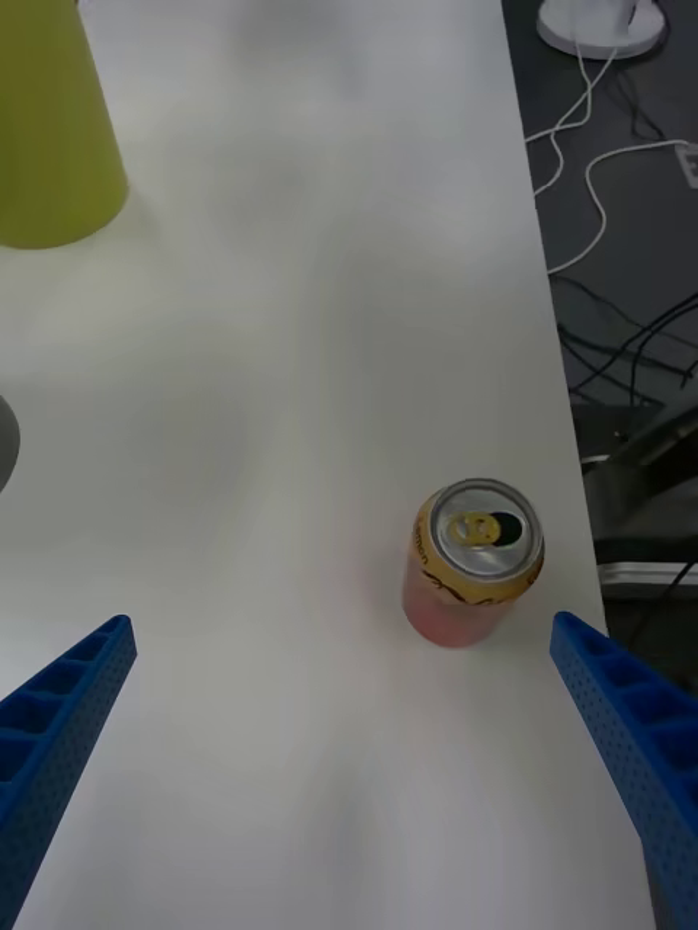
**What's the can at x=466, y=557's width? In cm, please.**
A gripper closing on the can at x=466, y=557 needs an opening of about 6.1 cm.

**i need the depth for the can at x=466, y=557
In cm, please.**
Seen from the camera, the can at x=466, y=557 lies at a depth of 26.9 cm.

